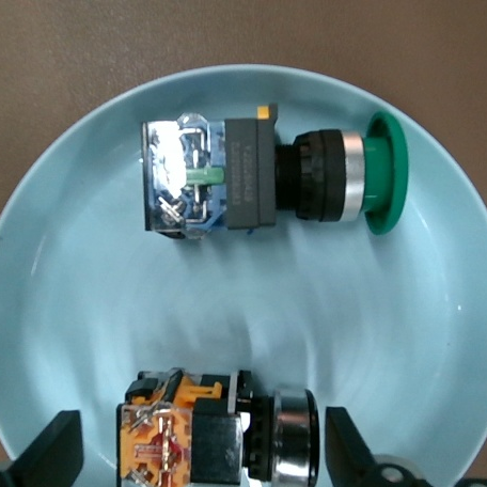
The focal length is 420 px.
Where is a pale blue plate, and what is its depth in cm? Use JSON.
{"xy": [47, 256], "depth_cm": 15.2}
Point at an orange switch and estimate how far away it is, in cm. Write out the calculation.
Pixel: (207, 438)
Edges: (118, 435), (318, 435)
Apparent size = 318 - 118 = 200 px
Real size ≈ 6.7 cm
Distance from the camera = focal length × real size / apparent size = 420 × 6.7 / 200 = 14.1 cm
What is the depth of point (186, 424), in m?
0.14
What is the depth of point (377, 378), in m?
0.16
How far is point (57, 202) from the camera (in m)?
0.15
